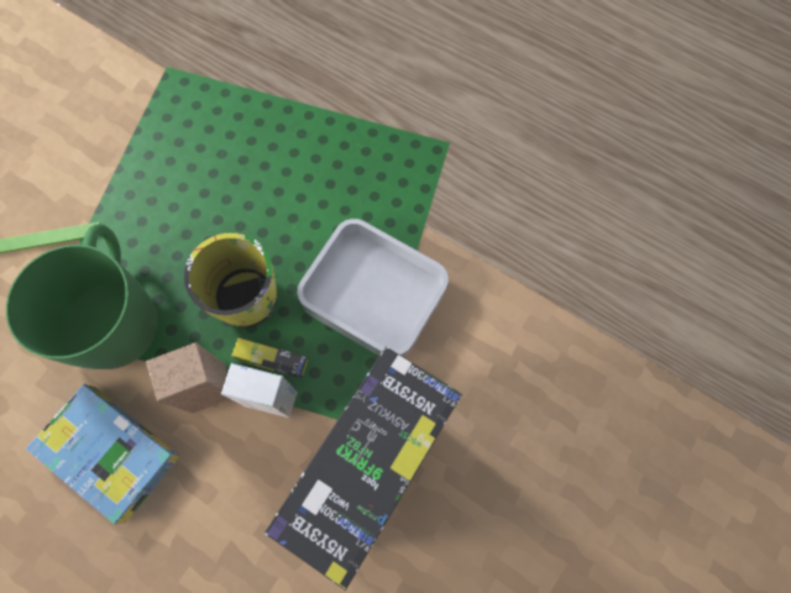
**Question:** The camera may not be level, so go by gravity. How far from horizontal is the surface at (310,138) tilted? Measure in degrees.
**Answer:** 0

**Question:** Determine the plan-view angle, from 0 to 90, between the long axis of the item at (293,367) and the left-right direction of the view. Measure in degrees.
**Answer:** 16

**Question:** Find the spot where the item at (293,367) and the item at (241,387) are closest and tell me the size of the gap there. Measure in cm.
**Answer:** 1.2

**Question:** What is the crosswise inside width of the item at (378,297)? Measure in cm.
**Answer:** 8.6

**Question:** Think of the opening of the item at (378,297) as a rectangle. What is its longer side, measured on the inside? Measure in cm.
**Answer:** 10.4

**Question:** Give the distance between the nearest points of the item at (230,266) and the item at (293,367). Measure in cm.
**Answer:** 1.1

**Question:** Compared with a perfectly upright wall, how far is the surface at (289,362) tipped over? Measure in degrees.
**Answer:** 90

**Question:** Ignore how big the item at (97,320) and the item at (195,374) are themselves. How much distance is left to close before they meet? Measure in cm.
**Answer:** 3.7

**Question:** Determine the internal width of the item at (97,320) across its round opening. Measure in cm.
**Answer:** 8.8

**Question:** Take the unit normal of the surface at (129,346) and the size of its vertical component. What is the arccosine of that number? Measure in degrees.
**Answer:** 86

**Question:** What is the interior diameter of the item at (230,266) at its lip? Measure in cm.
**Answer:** 6.2

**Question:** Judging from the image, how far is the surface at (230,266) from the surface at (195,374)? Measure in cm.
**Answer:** 12.3

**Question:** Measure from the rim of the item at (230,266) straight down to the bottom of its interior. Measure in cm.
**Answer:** 6.4

